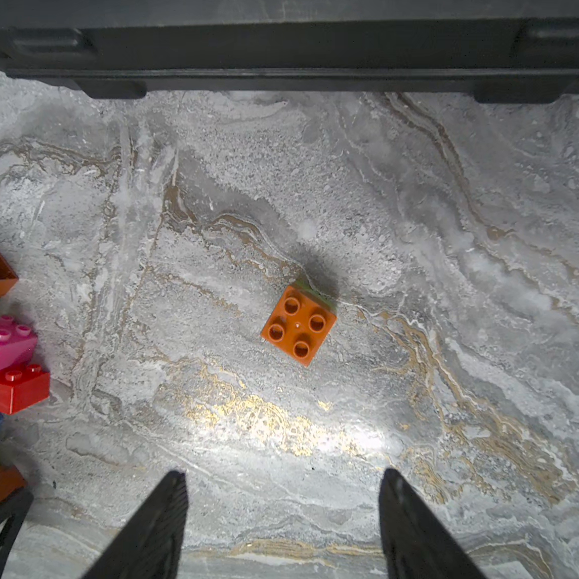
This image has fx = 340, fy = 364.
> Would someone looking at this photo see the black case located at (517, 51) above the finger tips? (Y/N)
Y
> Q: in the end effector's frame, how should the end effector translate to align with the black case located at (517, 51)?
right 96 mm and up 110 mm
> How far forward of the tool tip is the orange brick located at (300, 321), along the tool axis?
approximately 98 mm
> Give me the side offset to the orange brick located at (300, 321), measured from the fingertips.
right 8 mm
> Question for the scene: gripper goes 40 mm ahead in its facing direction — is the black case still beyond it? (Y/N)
Y
